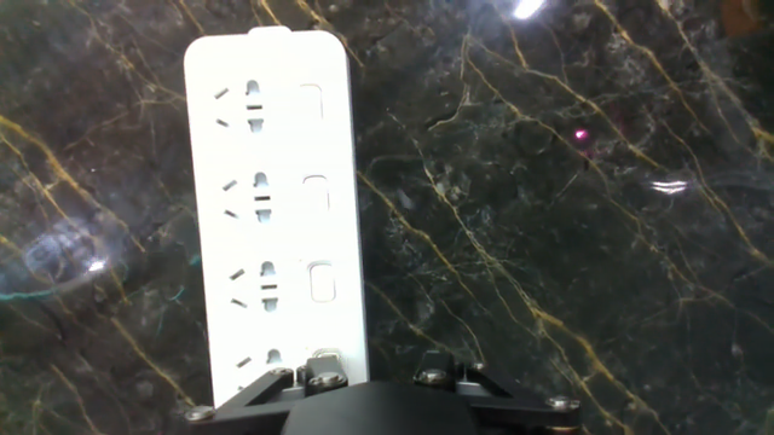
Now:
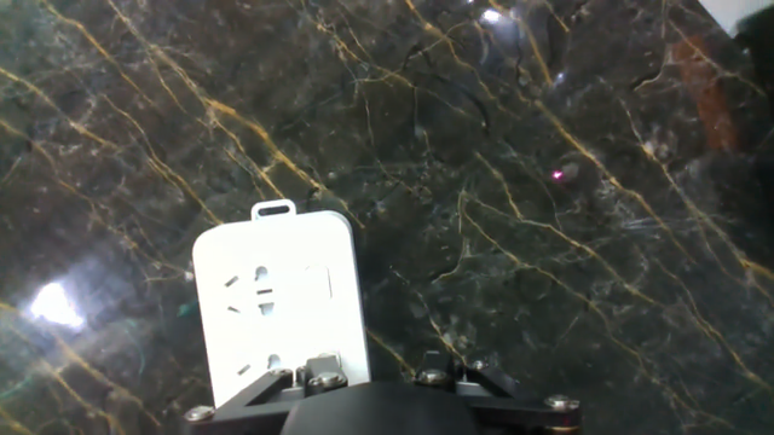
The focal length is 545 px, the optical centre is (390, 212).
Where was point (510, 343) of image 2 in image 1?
[505, 198]
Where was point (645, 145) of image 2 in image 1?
[660, 0]
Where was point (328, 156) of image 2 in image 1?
out of view
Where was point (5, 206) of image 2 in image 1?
[8, 17]
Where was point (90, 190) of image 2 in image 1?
[90, 5]
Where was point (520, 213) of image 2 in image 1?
[526, 62]
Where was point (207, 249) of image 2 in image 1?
[200, 58]
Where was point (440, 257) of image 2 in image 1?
[439, 103]
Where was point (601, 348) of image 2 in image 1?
[599, 210]
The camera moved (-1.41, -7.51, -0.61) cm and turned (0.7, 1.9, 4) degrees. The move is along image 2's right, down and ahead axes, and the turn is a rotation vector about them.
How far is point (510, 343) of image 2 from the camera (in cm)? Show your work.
Same point in image 1: (505, 198)
Lens distortion: small
Without the rotation = (505, 198) rotated by (-0.7, -1.9, -4) degrees = (485, 197)
Shift in y = 197 - 343 = -146 px
Pixels from centre = 197 - 212 = -15 px
Depth = (focal length * move down - pixels from centre * move ahead) / shift = (545 * (-7.51) - (-15) * (-0.61)) / (-146) = (-4092.95 - 9.15) / (-146) = -4102.1 / (-146) = 28.1 cm
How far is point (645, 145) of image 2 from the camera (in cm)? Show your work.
Same point in image 1: (660, 0)
Lens distortion: small
Without the rotation = (660, 0) rotated by (-0.7, -1.9, -4) degrees = (622, -7)
Shift in y = -7 - 145 = -152 px
Pixels from centre = -7 - 212 = -219 px
Depth = (focal length * move down - pixels from centre * move ahead) / shift = (545 * (-7.51) - (-219) * (-0.61)) / (-152) = (-4092.95 - 133.59) / (-152) = -4226.54 / (-152) = 27.8 cm
